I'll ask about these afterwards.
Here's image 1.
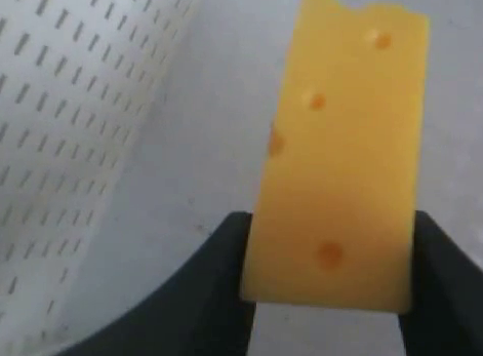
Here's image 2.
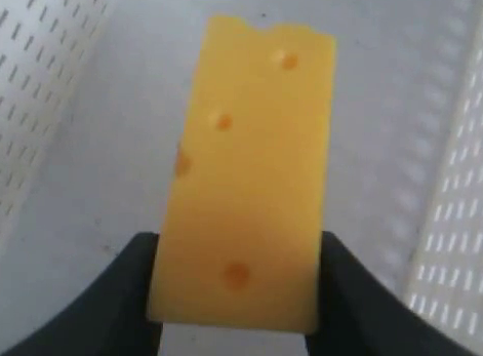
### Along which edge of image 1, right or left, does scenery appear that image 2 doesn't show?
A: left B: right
A

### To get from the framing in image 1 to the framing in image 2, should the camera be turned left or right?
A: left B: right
B

